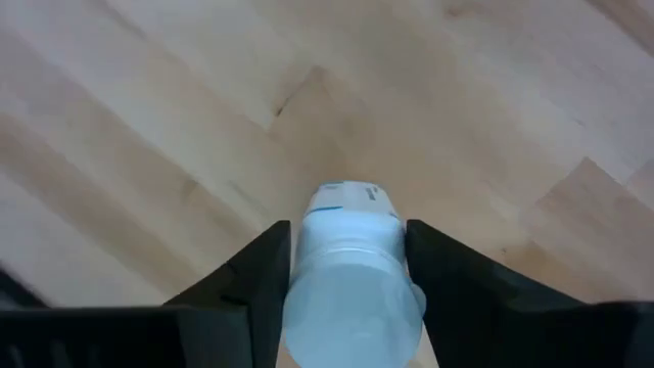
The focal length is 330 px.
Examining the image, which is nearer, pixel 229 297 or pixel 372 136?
pixel 229 297

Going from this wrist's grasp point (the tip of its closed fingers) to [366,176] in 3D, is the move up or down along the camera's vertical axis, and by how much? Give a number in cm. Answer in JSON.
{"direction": "up", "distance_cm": 2.2}

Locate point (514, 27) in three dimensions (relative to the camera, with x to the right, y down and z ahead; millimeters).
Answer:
(82, -68, 144)

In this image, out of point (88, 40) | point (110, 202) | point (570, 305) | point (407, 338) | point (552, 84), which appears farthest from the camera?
point (110, 202)

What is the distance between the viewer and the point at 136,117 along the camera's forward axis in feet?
0.619

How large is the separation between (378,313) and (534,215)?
11.6 cm

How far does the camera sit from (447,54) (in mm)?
151

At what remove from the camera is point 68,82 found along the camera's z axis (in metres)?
0.192

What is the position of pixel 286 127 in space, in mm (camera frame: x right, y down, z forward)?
(-20, -29, 173)

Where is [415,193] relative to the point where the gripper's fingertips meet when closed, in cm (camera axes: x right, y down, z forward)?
(3.5, -1.4, 5.9)

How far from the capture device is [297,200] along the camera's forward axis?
181 mm

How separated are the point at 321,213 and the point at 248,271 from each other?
0.040m

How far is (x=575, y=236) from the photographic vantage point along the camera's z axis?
158 millimetres

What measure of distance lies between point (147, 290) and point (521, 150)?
0.753 ft

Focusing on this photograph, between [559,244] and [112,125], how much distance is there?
24.7 cm

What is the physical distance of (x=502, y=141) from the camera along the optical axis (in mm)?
155

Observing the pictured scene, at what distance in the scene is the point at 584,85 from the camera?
0.144m

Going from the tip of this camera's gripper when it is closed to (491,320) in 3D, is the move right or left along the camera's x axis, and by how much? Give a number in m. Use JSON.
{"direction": "right", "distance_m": 0.021}

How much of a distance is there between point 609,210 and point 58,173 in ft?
0.995

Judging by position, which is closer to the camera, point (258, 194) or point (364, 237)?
point (364, 237)

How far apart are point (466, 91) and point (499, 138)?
2.7 centimetres

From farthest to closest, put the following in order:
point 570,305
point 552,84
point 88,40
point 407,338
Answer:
point 88,40 > point 552,84 > point 407,338 > point 570,305

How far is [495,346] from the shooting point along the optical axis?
6.3cm

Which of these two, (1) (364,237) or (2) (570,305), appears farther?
(1) (364,237)

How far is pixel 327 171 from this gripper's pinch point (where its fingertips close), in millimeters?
70

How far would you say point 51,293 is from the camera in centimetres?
23.1

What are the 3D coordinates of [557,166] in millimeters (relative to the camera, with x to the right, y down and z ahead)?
(107, -8, 153)
